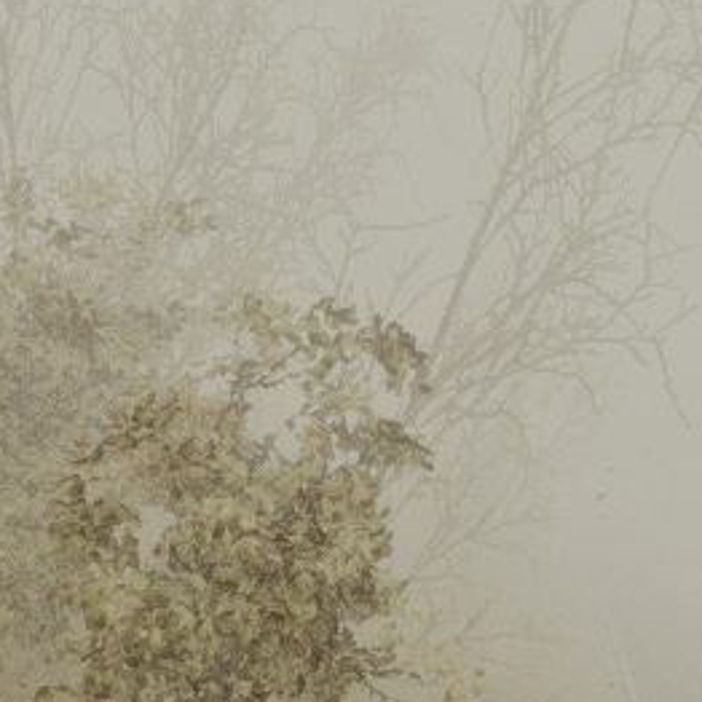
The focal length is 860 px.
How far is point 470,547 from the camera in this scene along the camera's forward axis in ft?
81.2

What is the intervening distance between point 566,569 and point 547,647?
1535 centimetres

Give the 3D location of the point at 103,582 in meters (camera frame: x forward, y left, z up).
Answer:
(5.49, 1.39, -1.38)

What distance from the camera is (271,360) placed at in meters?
7.11

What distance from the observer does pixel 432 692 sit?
15.0 m

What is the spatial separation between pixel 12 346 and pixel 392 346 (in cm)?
394

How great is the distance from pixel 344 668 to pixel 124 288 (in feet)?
25.8

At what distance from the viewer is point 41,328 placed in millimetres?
9790

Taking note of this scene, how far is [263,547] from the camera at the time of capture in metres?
4.87

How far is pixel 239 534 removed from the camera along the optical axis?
484 centimetres

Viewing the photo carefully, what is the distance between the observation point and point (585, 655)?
73.7ft

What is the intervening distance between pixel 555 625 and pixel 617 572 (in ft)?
53.4

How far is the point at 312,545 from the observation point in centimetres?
502

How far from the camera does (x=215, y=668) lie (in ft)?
20.4
